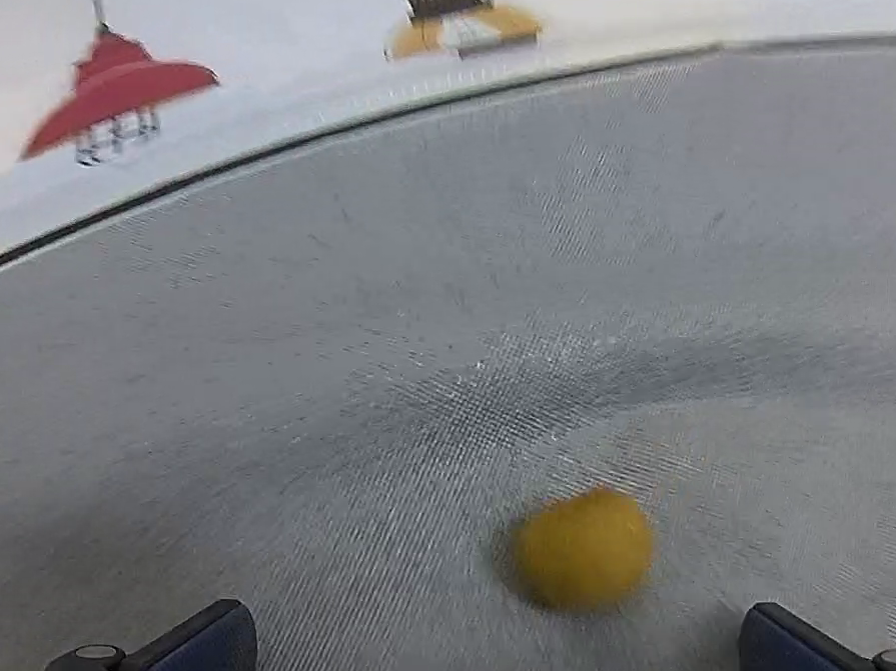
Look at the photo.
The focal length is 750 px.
The breadth of the small yellow fruit is about 34 mm.
From the camera's viewpoint, the closer of the grey cloth and the small yellow fruit is the small yellow fruit.
